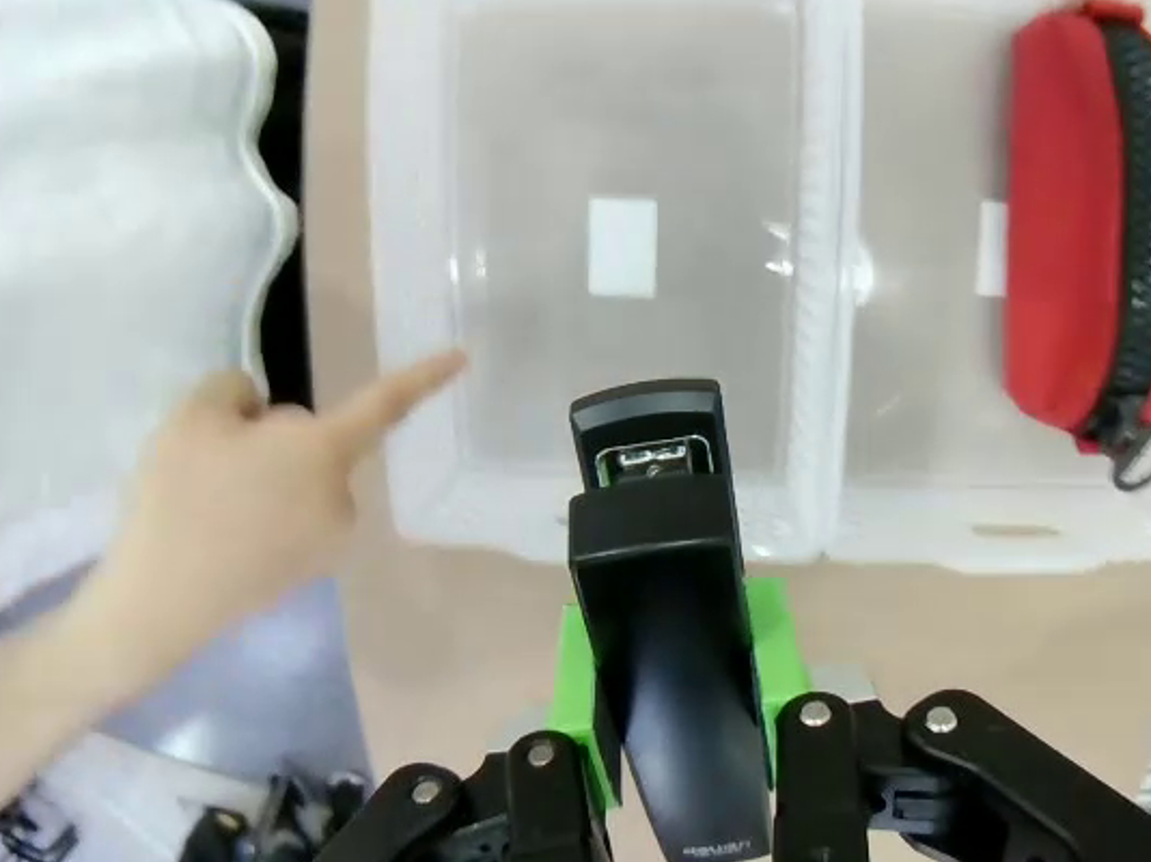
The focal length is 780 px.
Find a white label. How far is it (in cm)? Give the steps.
Position in the image: (621, 220)
Opposite edges: (622, 199), (622, 296)
Size in the image = 296 - 199 = 97 px
True size ≈ 5.2 cm
Distance from the camera = focal length × true size / size in the image = 780 × 5.2 / 97 = 41.8 cm
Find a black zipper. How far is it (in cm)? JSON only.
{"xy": [1139, 447], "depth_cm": 33.4}
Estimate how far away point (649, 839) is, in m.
0.521
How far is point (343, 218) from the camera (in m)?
0.413
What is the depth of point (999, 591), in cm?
44.6
